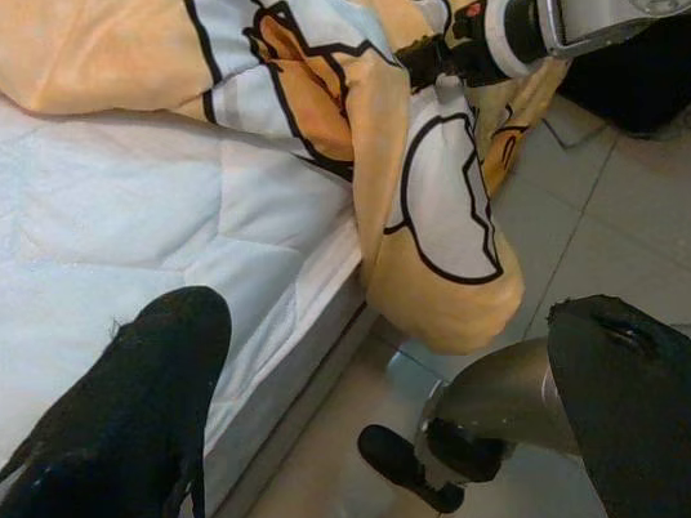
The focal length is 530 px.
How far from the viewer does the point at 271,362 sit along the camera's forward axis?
35.7 centimetres

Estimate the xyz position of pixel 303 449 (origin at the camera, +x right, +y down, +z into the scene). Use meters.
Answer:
(-0.068, 0.310, 0.846)

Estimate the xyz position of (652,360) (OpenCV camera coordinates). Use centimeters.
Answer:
(4.4, 1.4, 7.4)

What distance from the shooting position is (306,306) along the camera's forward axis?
0.38 m

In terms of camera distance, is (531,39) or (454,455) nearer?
(531,39)

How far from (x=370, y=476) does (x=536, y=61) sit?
0.68 metres

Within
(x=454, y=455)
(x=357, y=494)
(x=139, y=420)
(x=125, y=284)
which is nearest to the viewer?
(x=139, y=420)

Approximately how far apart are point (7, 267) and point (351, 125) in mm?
225

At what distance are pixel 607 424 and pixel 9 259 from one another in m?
0.30

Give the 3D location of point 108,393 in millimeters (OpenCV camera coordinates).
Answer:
(-30, 17, 65)

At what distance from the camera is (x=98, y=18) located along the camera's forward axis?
326 mm

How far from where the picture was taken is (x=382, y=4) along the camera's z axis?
1.442 feet

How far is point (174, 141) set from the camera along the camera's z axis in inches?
13.36

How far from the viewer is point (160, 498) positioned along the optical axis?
7.0cm

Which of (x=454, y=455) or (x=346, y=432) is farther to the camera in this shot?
(x=346, y=432)

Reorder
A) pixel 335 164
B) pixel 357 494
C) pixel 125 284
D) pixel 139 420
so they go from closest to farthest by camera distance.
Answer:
1. pixel 139 420
2. pixel 125 284
3. pixel 335 164
4. pixel 357 494

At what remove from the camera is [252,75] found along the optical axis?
0.34 metres

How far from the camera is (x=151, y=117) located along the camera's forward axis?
0.34 metres

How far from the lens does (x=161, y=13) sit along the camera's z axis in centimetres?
32.7

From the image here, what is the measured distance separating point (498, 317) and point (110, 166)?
301mm

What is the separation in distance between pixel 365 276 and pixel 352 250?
4.0 cm

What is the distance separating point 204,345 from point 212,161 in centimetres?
27.0

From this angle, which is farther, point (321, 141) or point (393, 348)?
point (393, 348)
